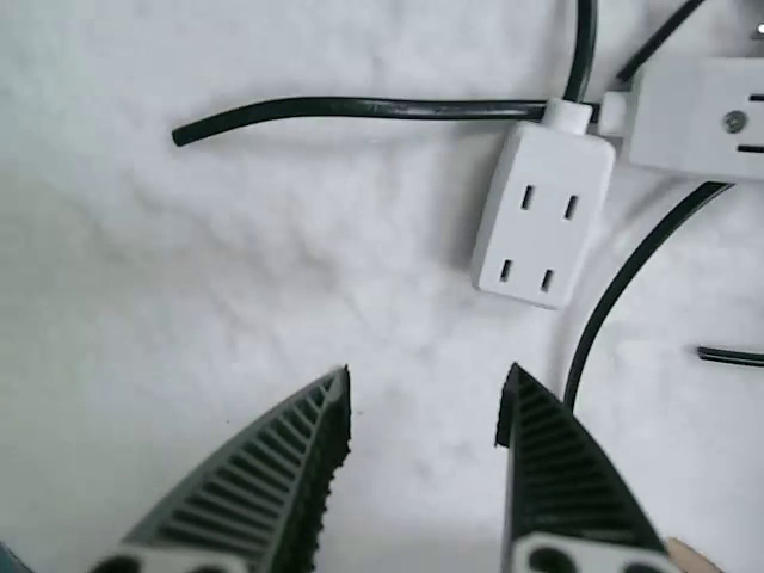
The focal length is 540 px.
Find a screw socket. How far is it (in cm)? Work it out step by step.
Position in the image: (697, 114)
Opposite edges: (681, 57), (681, 172)
Span in pixels = 172 - 57 = 115 px
Real span ≈ 3.0 cm
Distance = focal length × real span / span in pixels = 540 × 3.0 / 115 = 14.1 cm
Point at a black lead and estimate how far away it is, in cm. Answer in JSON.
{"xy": [357, 109], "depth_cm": 15.7}
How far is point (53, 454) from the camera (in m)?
0.212
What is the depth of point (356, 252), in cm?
18.0
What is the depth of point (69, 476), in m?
0.216
